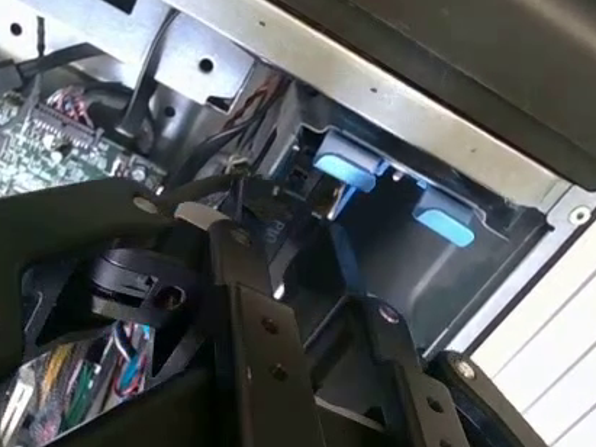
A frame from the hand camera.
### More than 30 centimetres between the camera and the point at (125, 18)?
nope

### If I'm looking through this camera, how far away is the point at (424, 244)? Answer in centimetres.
The depth is 21.2 centimetres.

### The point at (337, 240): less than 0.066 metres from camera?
nope

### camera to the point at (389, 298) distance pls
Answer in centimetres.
Approximately 21.5 centimetres.

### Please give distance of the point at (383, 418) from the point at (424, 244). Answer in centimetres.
Straight line: 12.4 centimetres.

